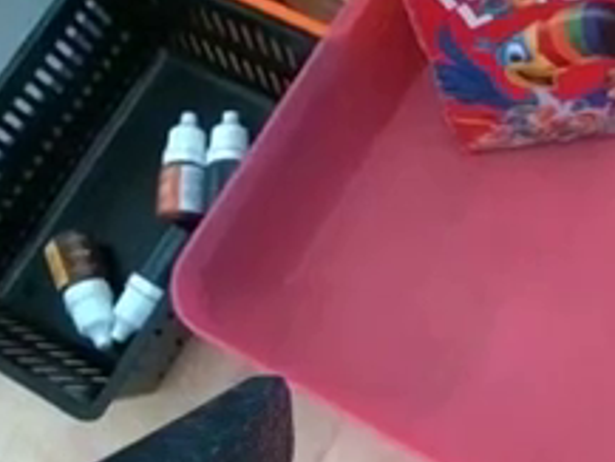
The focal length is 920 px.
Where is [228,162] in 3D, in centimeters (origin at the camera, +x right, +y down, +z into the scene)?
(-2.9, -2.7, 37.5)

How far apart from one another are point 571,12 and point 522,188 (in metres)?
0.10

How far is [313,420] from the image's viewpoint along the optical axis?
346 millimetres

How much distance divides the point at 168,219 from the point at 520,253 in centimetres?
13.8

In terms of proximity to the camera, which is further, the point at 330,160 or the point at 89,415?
the point at 330,160

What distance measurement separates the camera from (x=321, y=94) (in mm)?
327

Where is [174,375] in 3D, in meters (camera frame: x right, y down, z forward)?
(-0.049, 0.056, 0.367)

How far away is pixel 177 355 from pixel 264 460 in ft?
0.89

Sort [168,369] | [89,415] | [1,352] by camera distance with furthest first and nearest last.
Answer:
1. [168,369]
2. [1,352]
3. [89,415]

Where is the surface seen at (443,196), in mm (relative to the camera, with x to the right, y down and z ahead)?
(54, -13, 359)

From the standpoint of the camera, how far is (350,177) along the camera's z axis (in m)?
0.37

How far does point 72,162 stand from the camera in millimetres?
404

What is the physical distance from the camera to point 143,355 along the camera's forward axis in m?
0.32

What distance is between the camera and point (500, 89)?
30.4 cm

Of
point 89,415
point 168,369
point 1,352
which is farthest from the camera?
point 168,369

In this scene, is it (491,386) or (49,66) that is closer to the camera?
(491,386)

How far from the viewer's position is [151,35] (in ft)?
1.33

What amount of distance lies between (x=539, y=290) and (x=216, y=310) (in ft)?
0.39

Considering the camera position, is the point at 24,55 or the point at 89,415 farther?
the point at 24,55

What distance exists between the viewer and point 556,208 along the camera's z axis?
1.128ft

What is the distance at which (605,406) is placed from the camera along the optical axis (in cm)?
31.4

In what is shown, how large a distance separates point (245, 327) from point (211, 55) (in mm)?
118

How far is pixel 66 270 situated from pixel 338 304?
0.345ft
